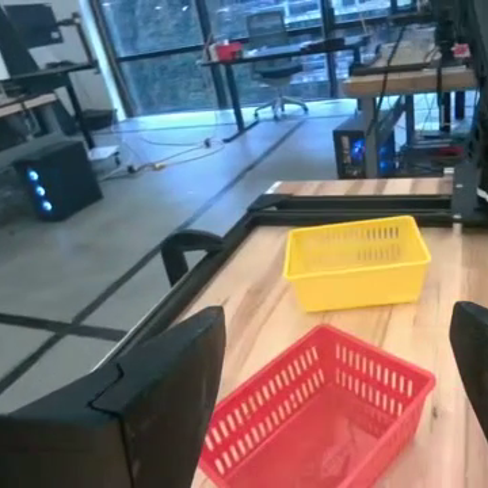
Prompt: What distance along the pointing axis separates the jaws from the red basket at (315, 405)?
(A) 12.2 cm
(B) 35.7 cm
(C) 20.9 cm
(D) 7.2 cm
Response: C

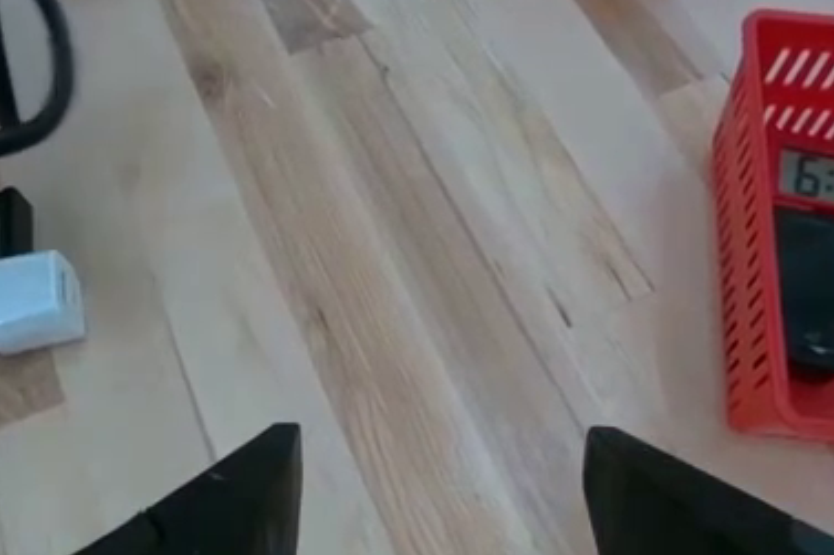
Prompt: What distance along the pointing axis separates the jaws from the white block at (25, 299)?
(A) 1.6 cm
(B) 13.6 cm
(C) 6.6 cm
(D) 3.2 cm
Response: B

